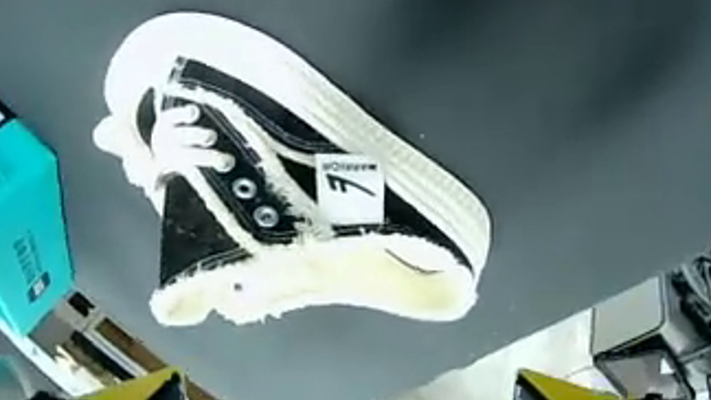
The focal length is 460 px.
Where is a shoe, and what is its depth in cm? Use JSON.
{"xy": [295, 205], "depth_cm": 21.1}
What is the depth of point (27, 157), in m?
0.434
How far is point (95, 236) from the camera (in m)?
0.539
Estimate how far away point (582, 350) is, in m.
1.417
